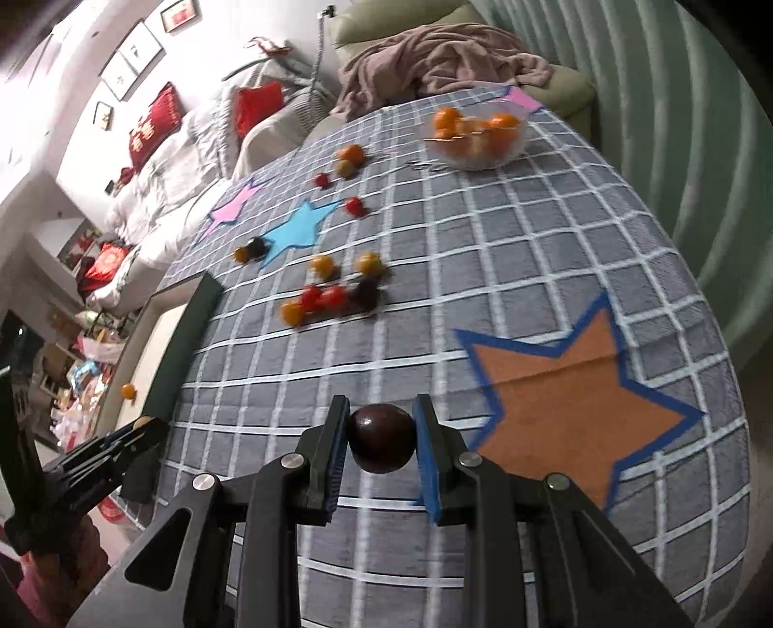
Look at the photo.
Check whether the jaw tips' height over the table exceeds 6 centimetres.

No.

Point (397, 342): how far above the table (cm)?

0.0

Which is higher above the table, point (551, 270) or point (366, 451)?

point (366, 451)

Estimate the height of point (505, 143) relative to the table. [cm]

3.1

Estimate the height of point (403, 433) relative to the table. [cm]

5.4

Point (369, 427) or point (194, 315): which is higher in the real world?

point (369, 427)

